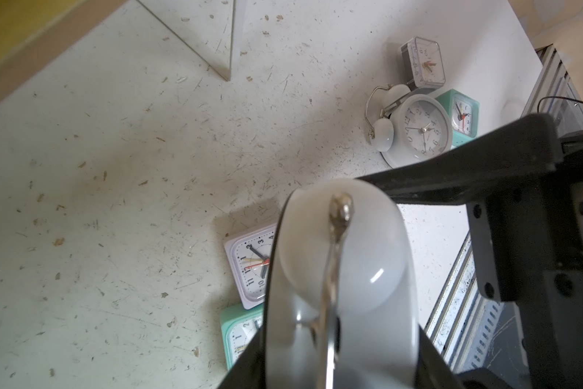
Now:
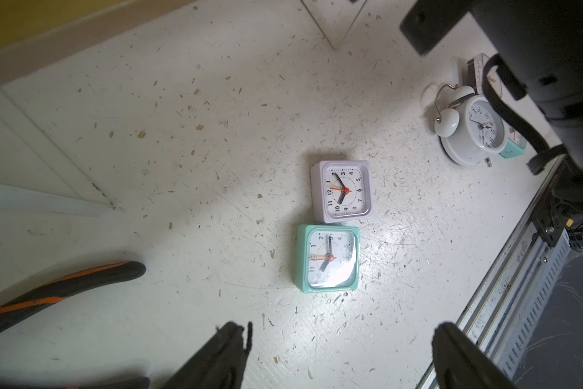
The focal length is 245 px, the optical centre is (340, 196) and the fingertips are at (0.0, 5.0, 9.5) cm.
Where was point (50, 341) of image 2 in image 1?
out of view
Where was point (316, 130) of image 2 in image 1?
[222, 191]
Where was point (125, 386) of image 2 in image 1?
out of view
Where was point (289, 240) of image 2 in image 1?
[213, 330]
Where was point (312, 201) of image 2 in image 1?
[232, 278]
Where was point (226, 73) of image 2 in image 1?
[79, 159]
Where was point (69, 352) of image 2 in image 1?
out of view
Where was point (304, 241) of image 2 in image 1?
[224, 338]
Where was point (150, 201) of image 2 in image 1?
[14, 354]
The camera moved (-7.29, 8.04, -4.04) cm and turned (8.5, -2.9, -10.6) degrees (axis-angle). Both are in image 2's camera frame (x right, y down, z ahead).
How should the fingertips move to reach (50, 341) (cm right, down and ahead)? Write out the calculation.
In image 1: out of view, so can't triangulate
Depth by eye ≈ 17.2 cm
Right of the camera ≈ -20.4 cm
Down from the camera ≈ 9.6 cm
From the fingertips = (right, down, depth) - fingertips = (-20.4, 9.6, 17.2) - (0.0, 5.0, 9.5) = (-20.4, 4.6, 7.7) cm
If I closed now, would that point be between the fingertips? no
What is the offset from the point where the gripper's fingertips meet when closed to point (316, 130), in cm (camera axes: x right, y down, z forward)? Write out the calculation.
In image 1: (222, 191)
Lens distortion: small
Without the rotation = (222, 191) rotated by (-8.5, 2.9, 10.6) degrees = (236, 207)
Parallax in x = 236 - 316 = -80 px
Pixels from centre = 236 - 340 = -104 px
Depth = (focal length · move right - pixels from centre · move ahead) / parallax = (245 · (-7.29) - (-104) · (-4.04)) / (-80) = (-1786.05 - 420.16) / (-80) = -2206.21 / (-80) = 27.6 cm
Right of the camera ≈ -2.7 cm
Down from the camera ≈ -7.0 cm
From the fingertips = (right, down, depth) - fingertips = (-2.7, -7.0, 27.6) - (0.0, 5.0, 9.5) = (-2.7, -12.0, 18.1) cm
If I closed now, would that point be between the fingertips? no
